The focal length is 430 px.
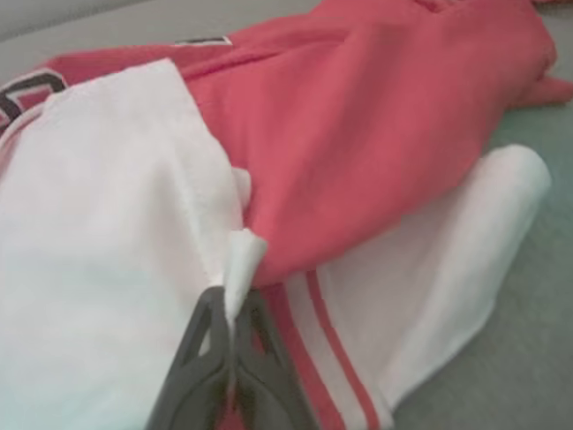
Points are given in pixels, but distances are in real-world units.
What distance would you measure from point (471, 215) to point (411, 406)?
7.2cm

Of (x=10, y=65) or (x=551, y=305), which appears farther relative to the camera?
(x=10, y=65)

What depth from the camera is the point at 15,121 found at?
0.502 feet

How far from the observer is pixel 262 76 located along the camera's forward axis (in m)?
0.185

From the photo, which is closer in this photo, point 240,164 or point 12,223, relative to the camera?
point 12,223

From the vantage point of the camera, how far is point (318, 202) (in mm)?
137

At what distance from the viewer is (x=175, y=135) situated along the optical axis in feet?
0.445

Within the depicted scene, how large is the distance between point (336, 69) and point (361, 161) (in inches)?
1.95

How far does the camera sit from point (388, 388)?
0.130 meters

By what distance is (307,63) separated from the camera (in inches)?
7.67

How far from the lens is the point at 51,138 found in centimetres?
14.0

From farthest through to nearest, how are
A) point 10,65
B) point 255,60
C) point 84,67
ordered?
point 10,65, point 255,60, point 84,67

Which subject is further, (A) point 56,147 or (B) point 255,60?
(B) point 255,60

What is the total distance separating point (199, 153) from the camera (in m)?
0.131

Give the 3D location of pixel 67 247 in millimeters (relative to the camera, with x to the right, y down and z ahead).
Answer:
(-60, 9, 111)

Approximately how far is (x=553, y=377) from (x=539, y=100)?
0.574ft

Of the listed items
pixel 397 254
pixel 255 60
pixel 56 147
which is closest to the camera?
pixel 56 147

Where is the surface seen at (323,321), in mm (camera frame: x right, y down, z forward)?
(12, 35, 140)

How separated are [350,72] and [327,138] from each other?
4.1 cm

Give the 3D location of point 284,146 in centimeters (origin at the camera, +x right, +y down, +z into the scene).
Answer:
(-0.1, -2.3, 15.3)

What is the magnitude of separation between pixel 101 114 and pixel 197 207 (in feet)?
0.185

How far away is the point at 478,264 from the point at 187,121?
0.111m

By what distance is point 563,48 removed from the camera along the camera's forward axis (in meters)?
0.349
